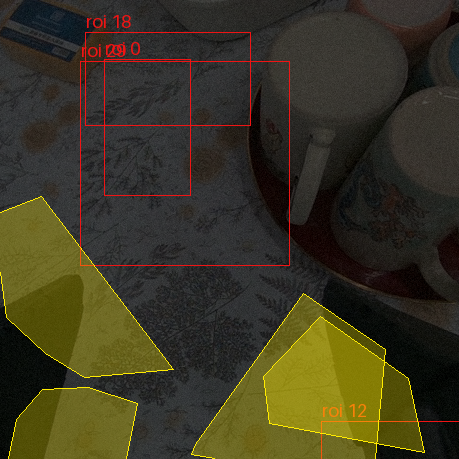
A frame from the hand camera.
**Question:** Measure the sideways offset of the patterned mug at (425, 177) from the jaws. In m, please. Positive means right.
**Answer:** 0.13

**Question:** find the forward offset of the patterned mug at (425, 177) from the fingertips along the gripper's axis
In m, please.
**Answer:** 0.09

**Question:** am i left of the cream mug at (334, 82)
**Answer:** Yes.

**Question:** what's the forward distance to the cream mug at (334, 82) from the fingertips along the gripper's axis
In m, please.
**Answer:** 0.19

